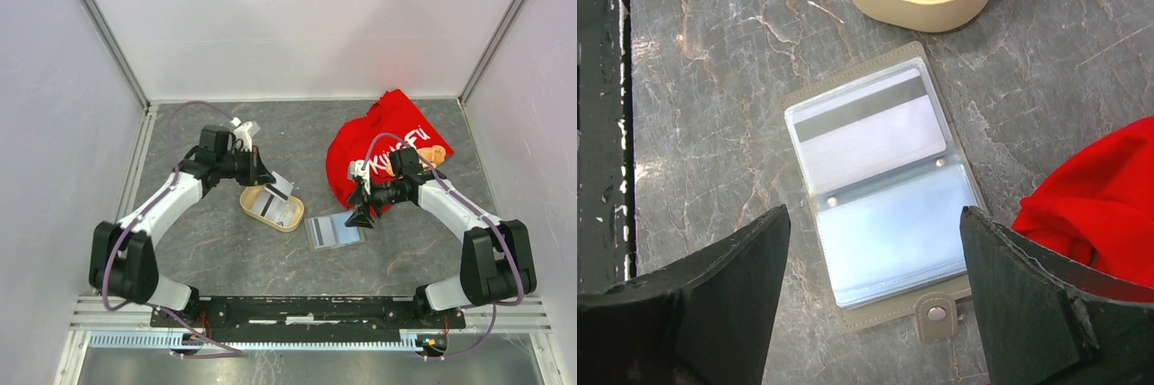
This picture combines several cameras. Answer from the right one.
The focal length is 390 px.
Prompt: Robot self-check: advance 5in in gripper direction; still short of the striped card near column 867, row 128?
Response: No

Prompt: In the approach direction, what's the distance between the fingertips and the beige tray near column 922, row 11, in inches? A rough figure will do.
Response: Approximately 5in

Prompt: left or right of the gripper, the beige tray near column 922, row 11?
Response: Right

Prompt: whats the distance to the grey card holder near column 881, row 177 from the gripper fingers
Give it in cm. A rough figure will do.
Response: Approximately 9cm

